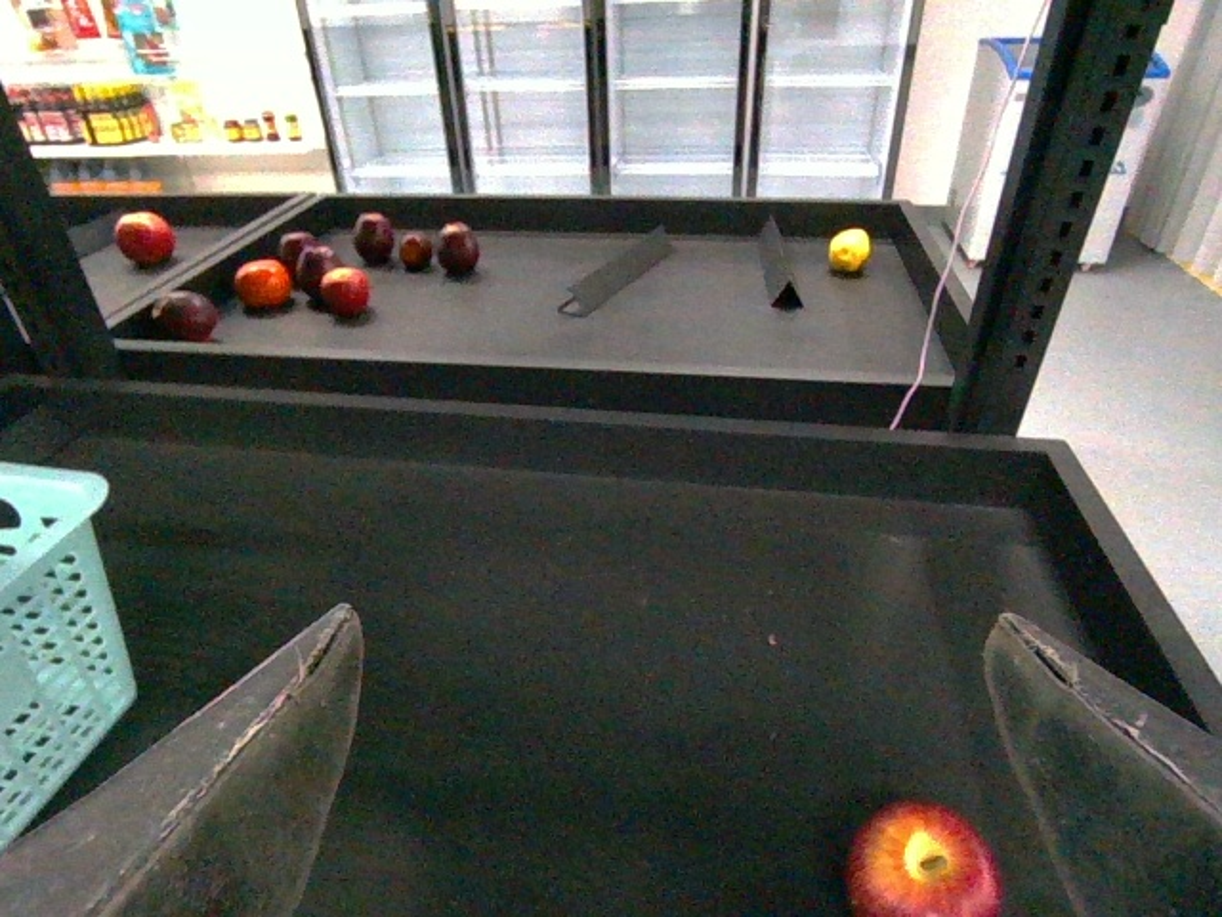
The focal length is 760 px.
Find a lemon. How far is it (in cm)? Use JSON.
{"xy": [852, 247], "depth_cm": 133.8}
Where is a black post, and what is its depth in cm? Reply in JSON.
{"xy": [1032, 213], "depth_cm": 68.1}
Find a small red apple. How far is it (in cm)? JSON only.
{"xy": [921, 864], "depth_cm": 41.1}
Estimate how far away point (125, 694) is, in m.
0.567
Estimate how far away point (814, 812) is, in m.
0.510
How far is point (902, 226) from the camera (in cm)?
143.2
